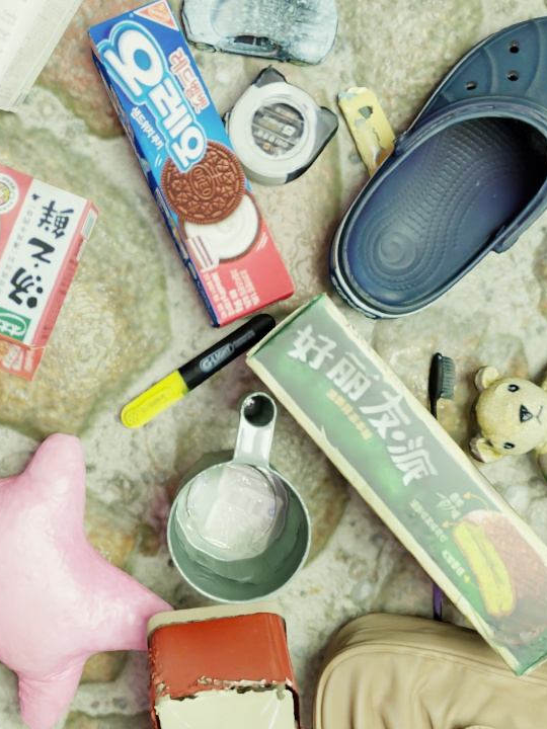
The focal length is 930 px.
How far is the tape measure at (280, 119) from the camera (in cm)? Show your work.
Opposite edges: (310, 96), (247, 178)
Real size across the line of sight ≈ 6.8 cm
Size in the image = sqrt((310 - 247)^2 + (178 - 96)^2) = 103 px
Depth = focal length * real size / size in the image = 930 * 6.8 / 103 = 61.4 cm
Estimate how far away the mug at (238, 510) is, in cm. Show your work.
Opposite edges: (251, 393), (251, 603)
Real size across the line of sight ≈ 13.2 cm
Size in the image = 603 - 393 = 210 px
Depth = focal length * real size / size in the image = 930 * 13.2 / 210 = 58.5 cm
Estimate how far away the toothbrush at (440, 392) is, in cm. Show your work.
Opposite edges: (440, 352), (440, 620)
Real size across the line of sight ≈ 18.2 cm
Size in the image = 620 - 352 = 268 px
Depth = focal length * real size / size in the image = 930 * 18.2 / 268 = 63.2 cm
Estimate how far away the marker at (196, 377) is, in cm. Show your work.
Opposite edges: (122, 423), (273, 316)
Real size across the line of sight ≈ 12.5 cm
Size in the image = sqrt((273 - 122)^2 + (423 - 316)^2) = 185 px
Depth = focal length * real size / size in the image = 930 * 12.5 / 185 = 62.8 cm
